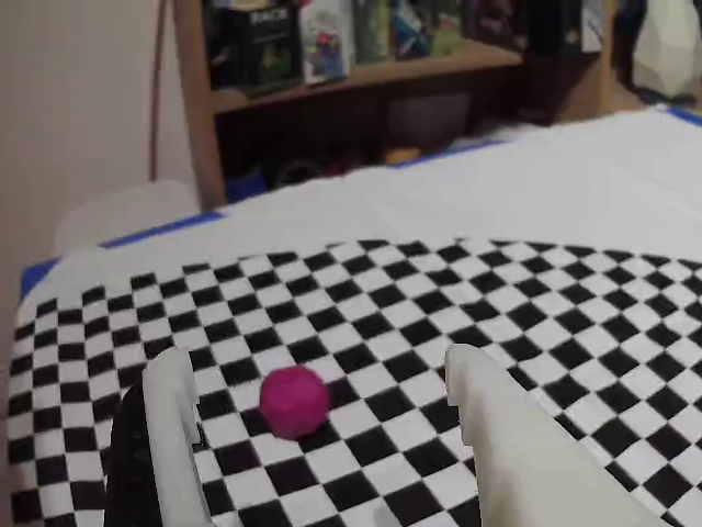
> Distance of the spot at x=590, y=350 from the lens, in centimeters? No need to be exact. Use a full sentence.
The distance from the camera to the spot at x=590, y=350 is 31 cm.
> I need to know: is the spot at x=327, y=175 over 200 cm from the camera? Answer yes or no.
no
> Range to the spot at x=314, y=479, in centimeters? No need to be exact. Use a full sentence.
Measured from the camera, the spot at x=314, y=479 is 25 cm away.
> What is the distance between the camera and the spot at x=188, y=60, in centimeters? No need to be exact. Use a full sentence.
The camera sees the spot at x=188, y=60 at a depth of 82 cm.
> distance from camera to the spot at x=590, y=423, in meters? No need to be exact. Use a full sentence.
Looking through the camera, the spot at x=590, y=423 is about 0.27 m away.
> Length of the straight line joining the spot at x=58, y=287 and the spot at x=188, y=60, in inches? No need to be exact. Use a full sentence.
The direct distance between the spot at x=58, y=287 and the spot at x=188, y=60 works out to 21 in.
